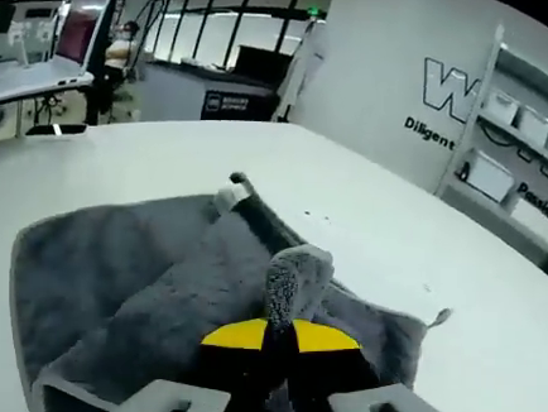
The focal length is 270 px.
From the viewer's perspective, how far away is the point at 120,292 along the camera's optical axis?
187mm

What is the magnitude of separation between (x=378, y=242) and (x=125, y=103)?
344.8cm

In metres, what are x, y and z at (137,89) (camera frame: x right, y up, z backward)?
(-1.638, 1.388, -2.687)

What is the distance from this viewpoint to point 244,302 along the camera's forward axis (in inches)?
8.37

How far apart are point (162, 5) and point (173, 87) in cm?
489.7

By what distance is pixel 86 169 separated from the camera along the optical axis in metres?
0.351

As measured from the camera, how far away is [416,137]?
86.42 inches

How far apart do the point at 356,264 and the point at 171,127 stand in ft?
1.797

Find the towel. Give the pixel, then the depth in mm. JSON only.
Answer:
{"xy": [145, 282], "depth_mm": 207}

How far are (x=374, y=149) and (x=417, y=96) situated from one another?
2.251 feet

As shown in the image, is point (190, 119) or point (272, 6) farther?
point (272, 6)

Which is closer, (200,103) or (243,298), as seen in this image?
(243,298)

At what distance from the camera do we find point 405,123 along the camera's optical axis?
7.291 ft

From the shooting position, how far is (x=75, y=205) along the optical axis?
0.903ft

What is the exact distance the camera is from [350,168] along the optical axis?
748 mm

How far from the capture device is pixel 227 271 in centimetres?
25.0

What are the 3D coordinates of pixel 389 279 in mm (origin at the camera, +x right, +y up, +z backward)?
(160, -103, -339)

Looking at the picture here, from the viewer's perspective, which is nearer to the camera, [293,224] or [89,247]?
[89,247]
